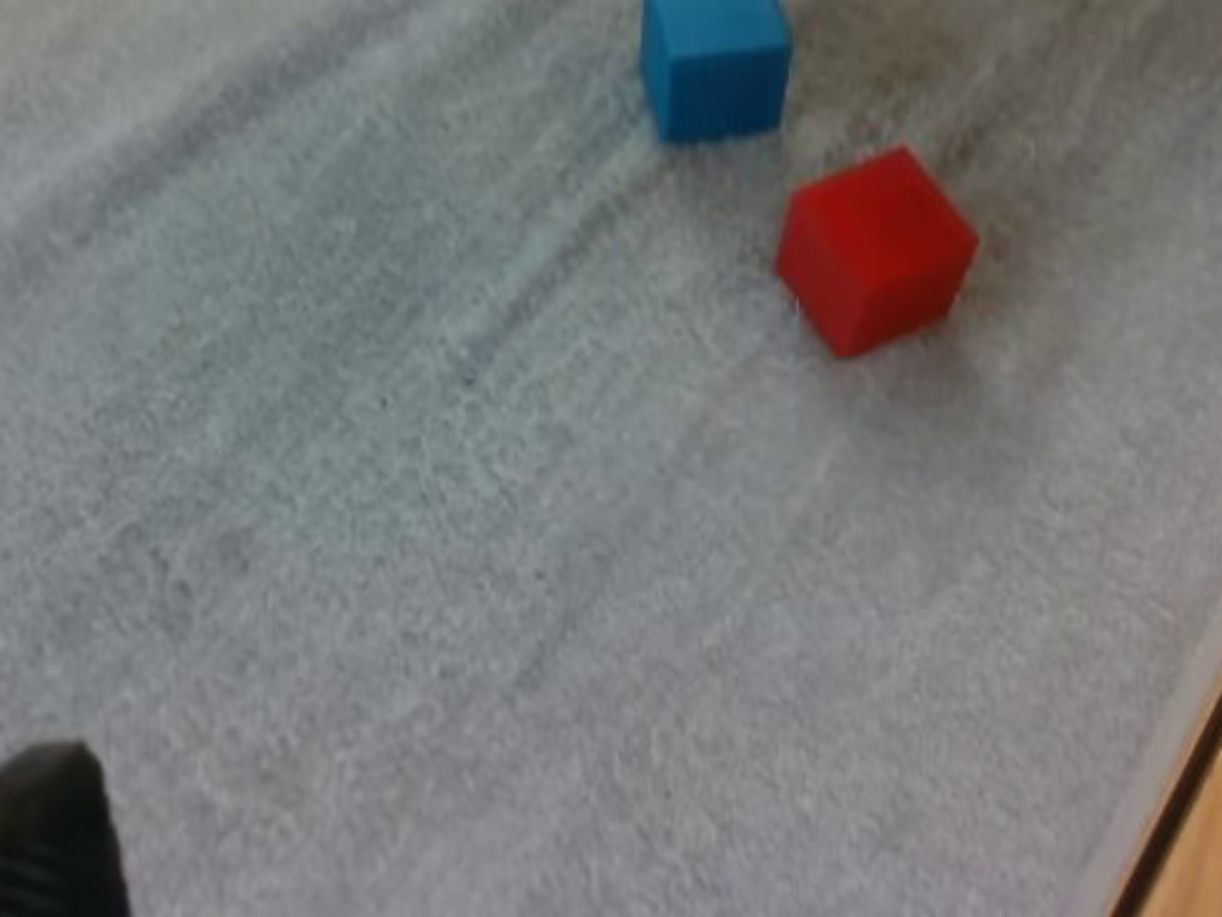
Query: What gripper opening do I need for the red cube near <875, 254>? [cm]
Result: about 5.0 cm
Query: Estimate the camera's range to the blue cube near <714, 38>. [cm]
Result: about 45.6 cm
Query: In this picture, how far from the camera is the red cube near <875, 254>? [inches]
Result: about 16.2 in
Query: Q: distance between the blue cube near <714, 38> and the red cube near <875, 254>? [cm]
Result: about 8.9 cm
